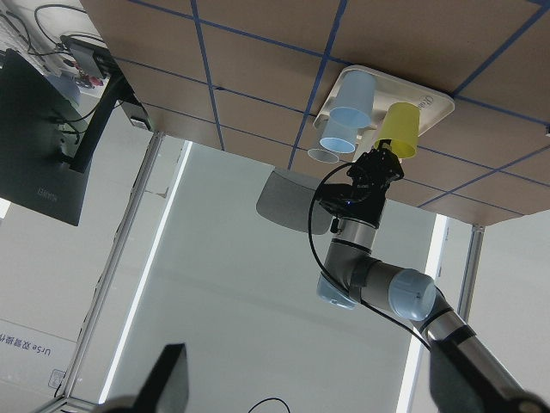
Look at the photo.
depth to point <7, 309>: 7.6 ft
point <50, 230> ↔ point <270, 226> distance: 4.4 ft
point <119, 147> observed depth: 8.3 ft
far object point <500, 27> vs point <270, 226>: point <270, 226>
